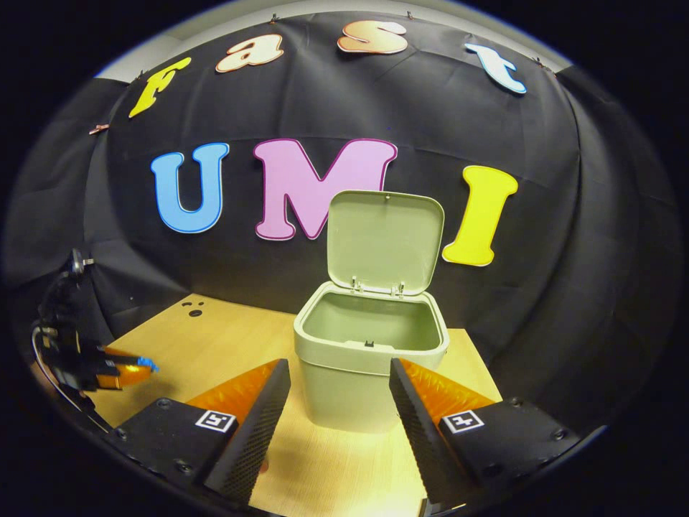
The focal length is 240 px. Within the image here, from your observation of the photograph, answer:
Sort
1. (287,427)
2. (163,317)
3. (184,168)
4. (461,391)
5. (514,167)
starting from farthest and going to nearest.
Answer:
(163,317) → (184,168) → (514,167) → (287,427) → (461,391)

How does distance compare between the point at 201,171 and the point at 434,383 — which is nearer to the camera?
the point at 434,383

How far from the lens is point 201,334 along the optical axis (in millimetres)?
602

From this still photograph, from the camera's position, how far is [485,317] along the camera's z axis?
2.079ft

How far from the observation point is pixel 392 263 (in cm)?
39.5

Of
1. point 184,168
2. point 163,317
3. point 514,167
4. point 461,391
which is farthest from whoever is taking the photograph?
point 163,317

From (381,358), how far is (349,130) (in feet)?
1.704

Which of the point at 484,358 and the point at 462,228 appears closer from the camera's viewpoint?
the point at 462,228

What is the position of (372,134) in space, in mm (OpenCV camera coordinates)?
(65, -325, 457)

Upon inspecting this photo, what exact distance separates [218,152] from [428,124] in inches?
21.39

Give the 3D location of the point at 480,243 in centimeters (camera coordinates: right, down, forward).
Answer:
(35.8, -4.7, 52.7)

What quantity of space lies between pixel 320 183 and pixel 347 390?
19.16 inches

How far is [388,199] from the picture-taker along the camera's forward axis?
0.351 m

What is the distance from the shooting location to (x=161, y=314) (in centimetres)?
66.4

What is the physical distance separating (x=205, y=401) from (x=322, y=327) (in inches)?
13.96

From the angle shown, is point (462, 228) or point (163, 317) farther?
point (163, 317)

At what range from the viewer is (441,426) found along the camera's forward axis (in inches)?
2.37

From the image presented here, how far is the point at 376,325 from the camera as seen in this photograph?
461 millimetres

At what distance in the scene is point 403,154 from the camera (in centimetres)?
46.7

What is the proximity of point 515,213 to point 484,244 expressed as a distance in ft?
0.443

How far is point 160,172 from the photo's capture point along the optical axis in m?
0.477

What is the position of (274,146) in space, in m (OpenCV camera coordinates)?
(-0.171, -0.318, 0.488)

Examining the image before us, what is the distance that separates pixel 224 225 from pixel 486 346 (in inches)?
39.67
